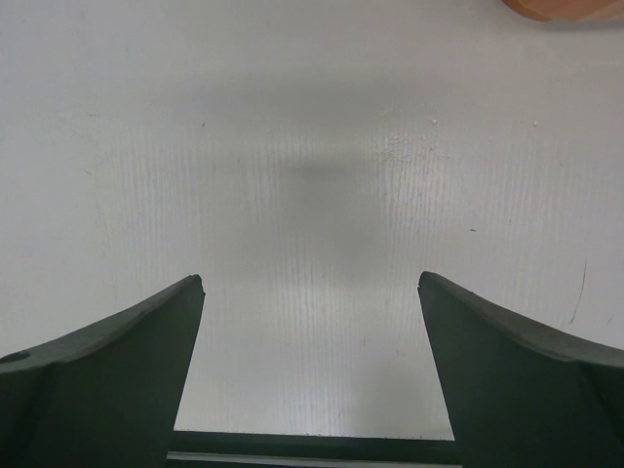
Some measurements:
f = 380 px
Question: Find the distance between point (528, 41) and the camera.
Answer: 0.256 meters

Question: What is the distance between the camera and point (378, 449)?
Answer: 0.321 meters

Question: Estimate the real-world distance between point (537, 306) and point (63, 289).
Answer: 0.378 meters

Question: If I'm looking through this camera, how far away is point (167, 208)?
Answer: 0.293 meters

